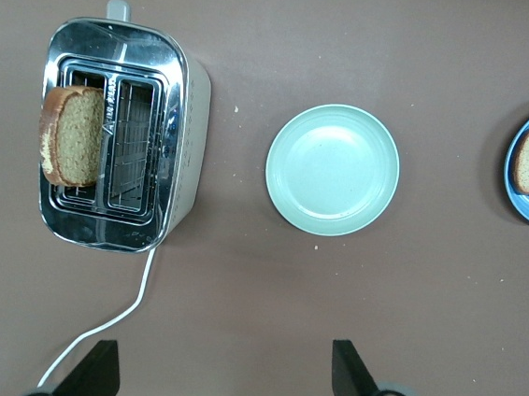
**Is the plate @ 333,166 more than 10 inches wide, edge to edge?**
No.

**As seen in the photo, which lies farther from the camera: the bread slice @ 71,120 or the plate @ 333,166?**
The plate.

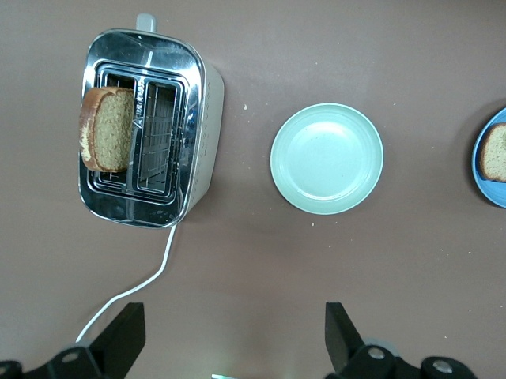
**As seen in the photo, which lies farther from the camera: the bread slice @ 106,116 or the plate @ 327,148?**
The plate.

